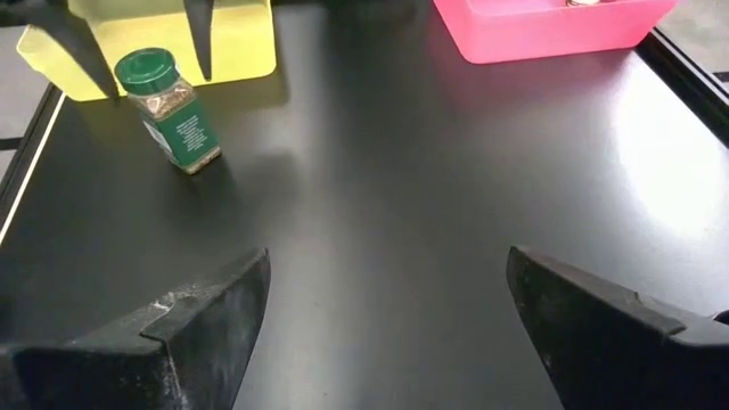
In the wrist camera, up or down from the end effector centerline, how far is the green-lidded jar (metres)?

Up by 0.036 metres

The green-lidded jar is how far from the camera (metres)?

Approx. 0.291 metres

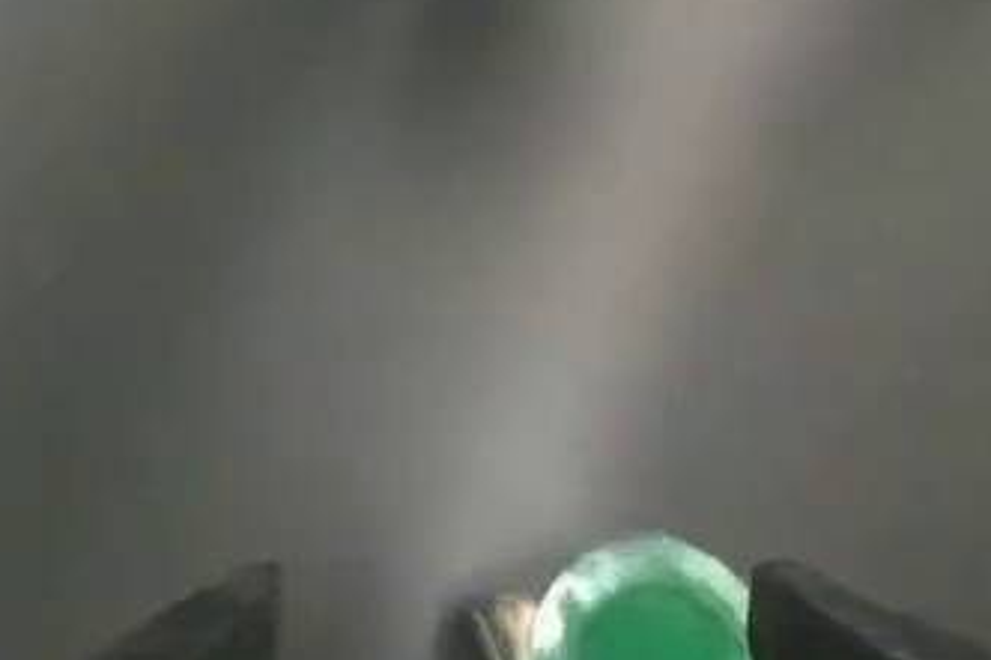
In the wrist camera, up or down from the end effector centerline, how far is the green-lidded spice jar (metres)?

Down by 0.039 metres

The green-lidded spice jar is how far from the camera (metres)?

Approx. 0.170 metres

